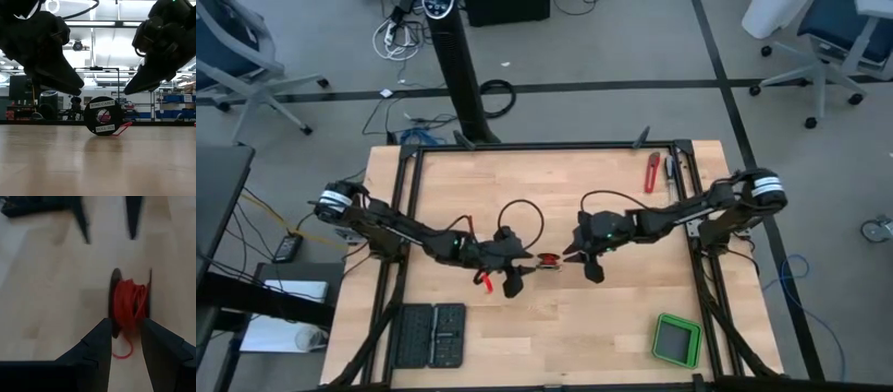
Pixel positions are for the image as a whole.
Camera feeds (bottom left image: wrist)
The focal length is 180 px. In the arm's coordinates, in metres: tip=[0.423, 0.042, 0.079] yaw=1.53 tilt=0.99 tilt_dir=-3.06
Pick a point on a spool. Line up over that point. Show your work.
Spool: pixel (130, 302)
Going straight down, the gripper lands at: (134, 360)
Gap right in the image ≈ 0.003 m
Gap up in the image ≈ 0.036 m
Image right, in the arm's axes = (cos(yaw), sin(yaw)) = (cos(1.53), sin(1.53)) = (0.041, 0.999)
Image up, in the arm's axes = (-sin(yaw), cos(yaw)) = (-0.999, 0.041)
Move = gap right * image right + gap up * image up = 0.003 * (0.041, 0.999) + 0.036 * (-0.999, 0.041) = (-0.036, 0.004) m
Target = tip + move = (0.423, 0.042) + (-0.036, 0.004) = (0.387, 0.046) m
Length of the move = sqrt((-0.036)^2 + 0.004^2) = 0.036 m
Lined up to begin with (within 0.02 m)? 0.036 >= 0.02, so no
